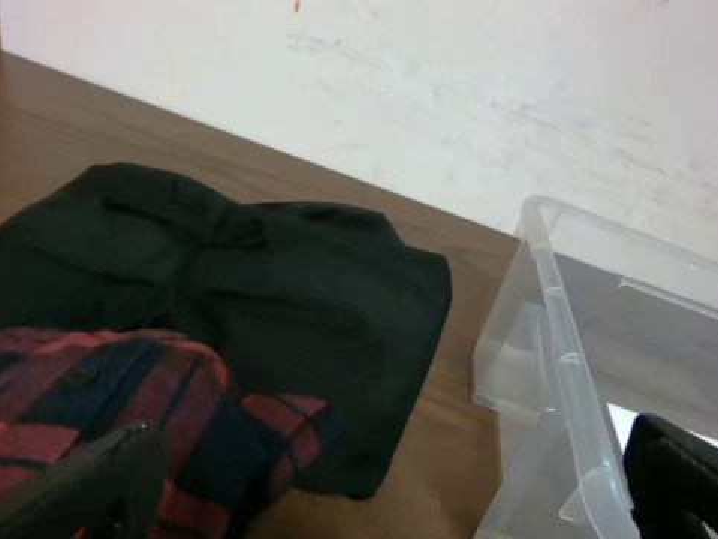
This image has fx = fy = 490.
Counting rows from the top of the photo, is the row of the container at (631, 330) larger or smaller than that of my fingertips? smaller
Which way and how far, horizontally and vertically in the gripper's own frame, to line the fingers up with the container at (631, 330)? 20.5 centimetres to the right; 14.8 centimetres down
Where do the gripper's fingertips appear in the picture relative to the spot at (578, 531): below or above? above
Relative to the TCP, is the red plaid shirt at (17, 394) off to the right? no
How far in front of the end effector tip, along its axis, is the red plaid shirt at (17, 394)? 6.2 centimetres
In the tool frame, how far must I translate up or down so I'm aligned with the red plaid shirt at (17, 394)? 4.2 centimetres down
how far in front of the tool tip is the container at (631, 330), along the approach 26.7 centimetres
